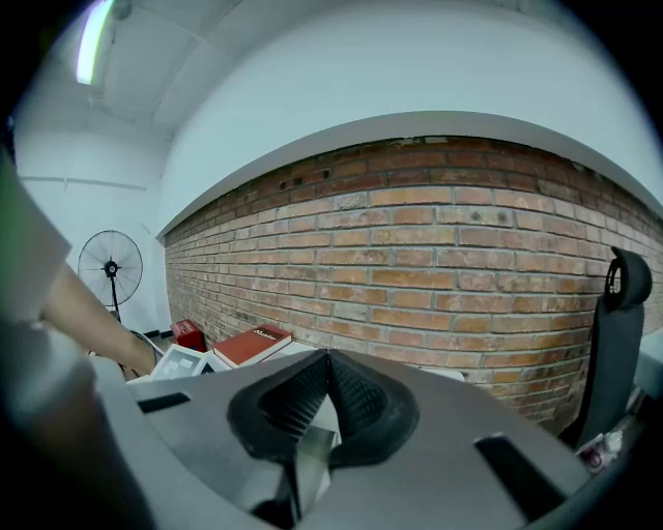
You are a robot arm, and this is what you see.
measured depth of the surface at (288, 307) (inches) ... 22.7
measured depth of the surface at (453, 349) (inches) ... 13.5
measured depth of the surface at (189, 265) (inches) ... 40.5
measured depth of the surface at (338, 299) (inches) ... 19.2
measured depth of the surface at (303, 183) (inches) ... 20.7
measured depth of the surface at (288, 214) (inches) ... 21.9
